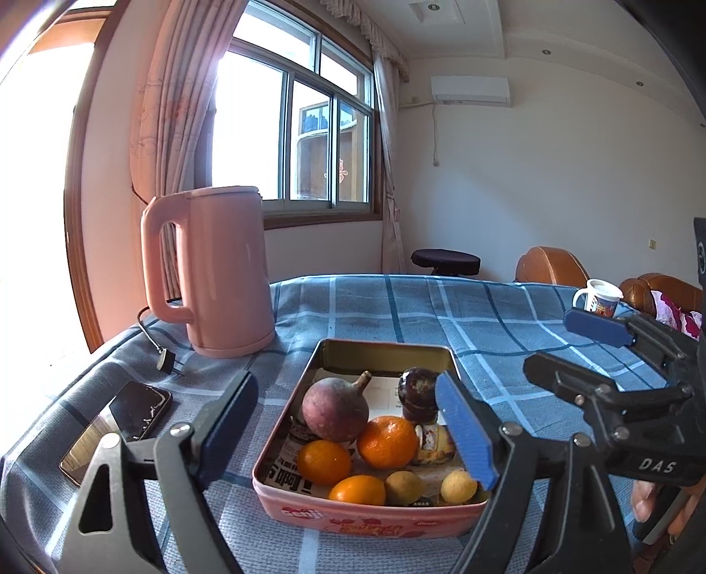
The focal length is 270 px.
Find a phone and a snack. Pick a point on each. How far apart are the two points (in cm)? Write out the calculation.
Phone: at (138, 405), depth ≈ 21.1 cm
Snack: at (334, 407), depth ≈ 17.7 cm
Difference across the image ≈ 21.8 cm
Depth difference = 21.1 - 17.7 = 3.4 cm
Distance = √(difference across the image² + depth difference²) = √(21.8² + 3.4²) = 22.1 cm
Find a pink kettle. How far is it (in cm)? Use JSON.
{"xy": [226, 313], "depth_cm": 33.5}
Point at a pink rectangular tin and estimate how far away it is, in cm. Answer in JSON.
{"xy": [336, 355], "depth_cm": 31.4}
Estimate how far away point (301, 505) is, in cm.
12.3
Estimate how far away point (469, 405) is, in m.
0.084
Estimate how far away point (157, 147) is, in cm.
62.9
